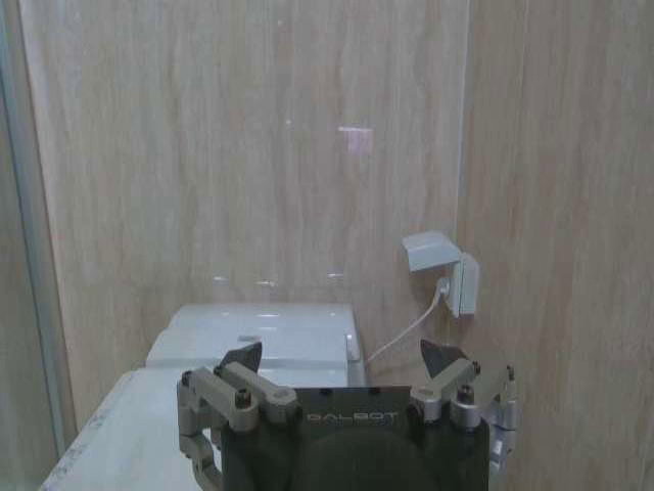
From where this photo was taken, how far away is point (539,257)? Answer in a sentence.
Point (539,257) has a depth from the camera of 52.5cm.
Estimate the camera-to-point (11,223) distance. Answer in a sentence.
The camera sees point (11,223) at a depth of 77.9cm.
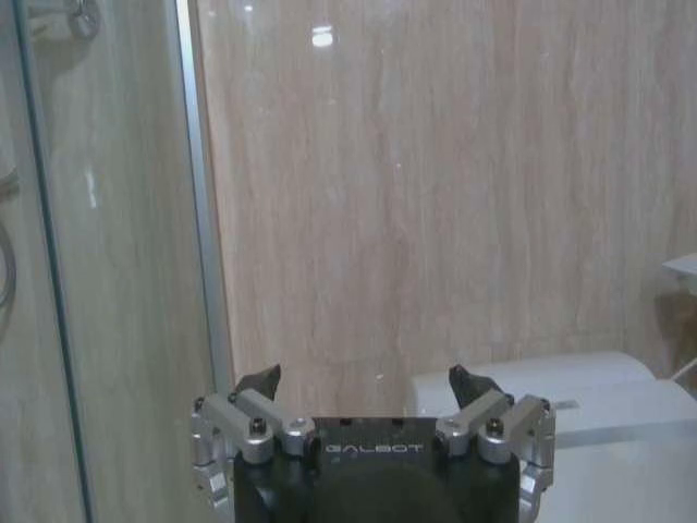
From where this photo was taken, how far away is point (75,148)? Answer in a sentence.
Point (75,148) has a depth from the camera of 70.5cm.
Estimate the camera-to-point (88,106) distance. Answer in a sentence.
The camera sees point (88,106) at a depth of 69.7cm.
